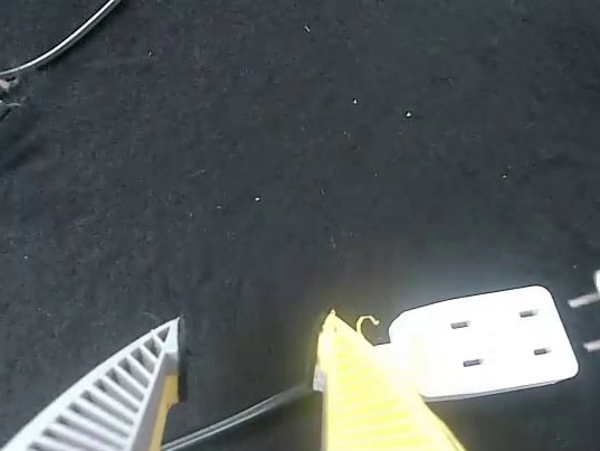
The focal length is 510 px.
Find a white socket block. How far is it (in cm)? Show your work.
Pixel: (484, 341)
Endpoints: (404, 358), (566, 331)
Apparent size = √((566 - 404)² + (358 - 331)²) = 164 px
Real size ≈ 4.9 cm
Distance = focal length × real size / apparent size = 510 × 4.9 / 164 = 15.2 cm
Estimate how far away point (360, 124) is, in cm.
21.9
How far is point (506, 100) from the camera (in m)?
0.223
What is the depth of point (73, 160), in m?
0.214
